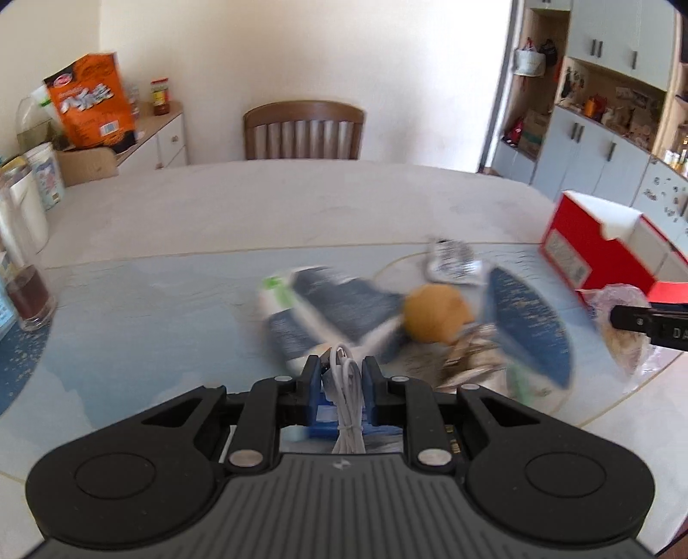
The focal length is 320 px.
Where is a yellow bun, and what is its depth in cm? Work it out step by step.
Position in the image: (435, 311)
Edge pixels: (436, 342), (441, 284)
Apparent span = sqrt((441 - 436)^2 + (342 - 284)^2) = 58 px
True span: about 4.7 cm
Distance = focal length * true span / apparent span = 320 * 4.7 / 58 = 25.9 cm
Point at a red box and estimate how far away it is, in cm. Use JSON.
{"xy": [598, 243], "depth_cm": 32.7}
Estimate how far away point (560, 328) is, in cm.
32.3
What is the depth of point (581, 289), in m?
0.363
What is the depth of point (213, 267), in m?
0.349
